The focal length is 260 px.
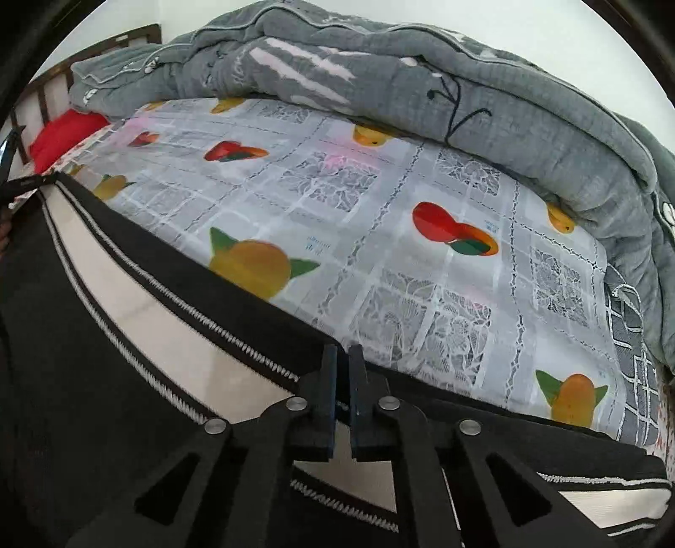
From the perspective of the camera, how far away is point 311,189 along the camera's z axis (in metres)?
0.213

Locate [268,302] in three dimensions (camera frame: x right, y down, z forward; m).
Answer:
(-0.038, 0.008, 0.133)

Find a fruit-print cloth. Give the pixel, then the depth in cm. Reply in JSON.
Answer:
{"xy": [380, 219], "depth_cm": 19.8}

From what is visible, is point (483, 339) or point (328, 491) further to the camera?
point (483, 339)

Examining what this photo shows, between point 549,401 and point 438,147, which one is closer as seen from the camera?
point 549,401

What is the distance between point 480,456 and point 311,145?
0.295 m

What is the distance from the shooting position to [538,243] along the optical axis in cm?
20.9

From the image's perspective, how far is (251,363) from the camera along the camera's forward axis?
112 millimetres

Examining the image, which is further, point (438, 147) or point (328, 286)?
point (438, 147)

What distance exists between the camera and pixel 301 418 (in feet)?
0.232

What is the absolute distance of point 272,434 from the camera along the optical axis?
62 mm

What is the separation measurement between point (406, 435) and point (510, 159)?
0.925 feet

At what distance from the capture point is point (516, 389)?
0.389ft

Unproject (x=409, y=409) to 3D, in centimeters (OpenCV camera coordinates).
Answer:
(2.1, 3.8, 7.2)

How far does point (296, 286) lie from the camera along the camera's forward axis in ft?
0.498

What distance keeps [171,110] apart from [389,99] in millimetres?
403

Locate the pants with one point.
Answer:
(85, 363)

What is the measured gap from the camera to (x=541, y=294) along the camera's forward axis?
0.575ft

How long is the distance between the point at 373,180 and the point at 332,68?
0.501 feet
